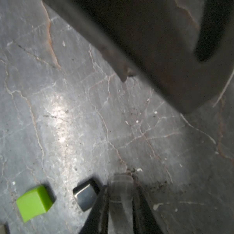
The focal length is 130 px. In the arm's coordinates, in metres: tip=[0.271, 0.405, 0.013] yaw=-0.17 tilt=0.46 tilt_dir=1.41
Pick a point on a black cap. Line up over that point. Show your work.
Black cap: at (86, 195)
Going straight down, the gripper lands at: (123, 190)
Gap right in the image ≈ -0.027 m
Gap up in the image ≈ -0.002 m
Image right, in the arm's axes = (cos(yaw), sin(yaw)) = (cos(-0.17), sin(-0.17)) = (0.986, -0.169)
Image up, in the arm's axes = (-sin(yaw), cos(yaw)) = (0.169, 0.986)
Move = gap right × image right + gap up × image up = -0.027 × (0.986, -0.169) + (-0.002) × (0.169, 0.986) = (-0.027, 0.003) m
Target = tip + move = (0.271, 0.405) + (-0.027, 0.003) = (0.244, 0.408) m
Distance to move = √((-0.027)² + 0.003²) = 0.027 m
Lined up to begin with (within 0.02 m)? 0.027 ≥ 0.02, so no
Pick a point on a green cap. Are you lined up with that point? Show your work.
Green cap: at (33, 202)
Going straight down, the gripper lands at: (123, 190)
Gap right in the image ≈ -0.064 m
Gap up in the image ≈ -0.006 m
Image right, in the arm's axes = (cos(yaw), sin(yaw)) = (cos(-0.17), sin(-0.17)) = (0.986, -0.169)
Image up, in the arm's axes = (-sin(yaw), cos(yaw)) = (0.169, 0.986)
Move = gap right × image right + gap up × image up = -0.064 × (0.986, -0.169) + (-0.006) × (0.169, 0.986) = (-0.064, 0.005) m
Target = tip + move = (0.271, 0.405) + (-0.064, 0.005) = (0.207, 0.410) m
Distance to move = √((-0.064)² + 0.005²) = 0.064 m
Lined up (within 0.02 m)? 0.064 ≥ 0.02, so no
